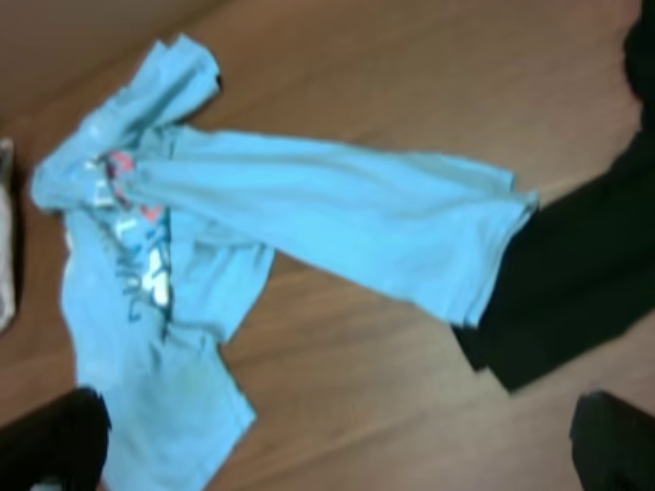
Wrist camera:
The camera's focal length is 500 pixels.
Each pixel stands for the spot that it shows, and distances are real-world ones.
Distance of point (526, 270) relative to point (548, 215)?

5.3 centimeters or so.

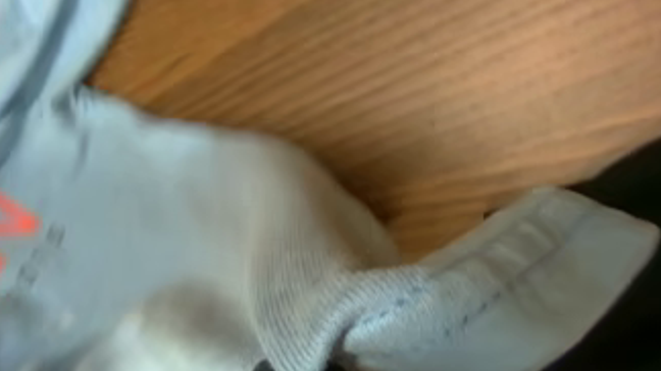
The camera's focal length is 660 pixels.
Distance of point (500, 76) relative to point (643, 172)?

8.5 centimeters or so.

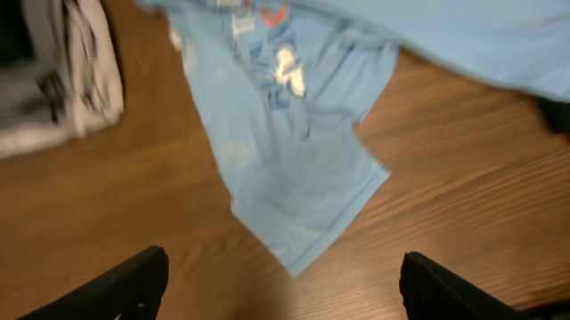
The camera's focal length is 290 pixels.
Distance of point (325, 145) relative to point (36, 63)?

36.6 centimeters or so.

